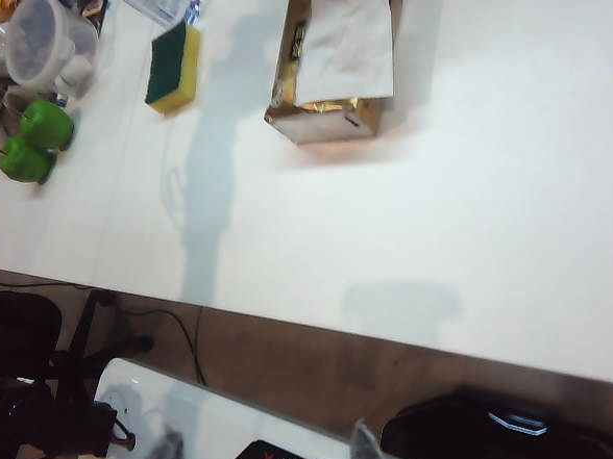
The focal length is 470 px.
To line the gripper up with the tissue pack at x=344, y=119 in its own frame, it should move 2.7 cm right and 3.6 cm down.
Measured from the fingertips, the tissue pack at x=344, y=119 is 34.6 cm away.
